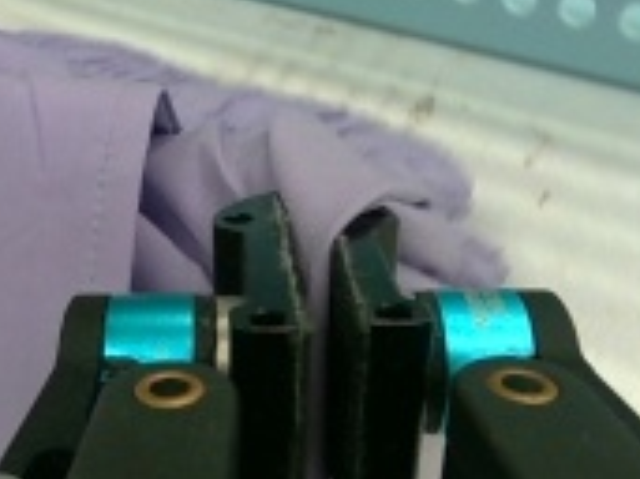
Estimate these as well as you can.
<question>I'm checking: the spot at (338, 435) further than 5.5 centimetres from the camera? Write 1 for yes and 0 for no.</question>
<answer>1</answer>
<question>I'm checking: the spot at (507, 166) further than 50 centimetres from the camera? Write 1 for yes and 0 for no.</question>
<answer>0</answer>
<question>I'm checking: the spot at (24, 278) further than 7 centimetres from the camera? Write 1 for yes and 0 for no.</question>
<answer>1</answer>
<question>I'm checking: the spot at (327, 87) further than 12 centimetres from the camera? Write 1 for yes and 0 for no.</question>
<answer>1</answer>
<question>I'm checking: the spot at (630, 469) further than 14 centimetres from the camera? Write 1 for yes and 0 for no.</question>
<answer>0</answer>
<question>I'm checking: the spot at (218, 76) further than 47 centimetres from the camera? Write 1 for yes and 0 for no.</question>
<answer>0</answer>
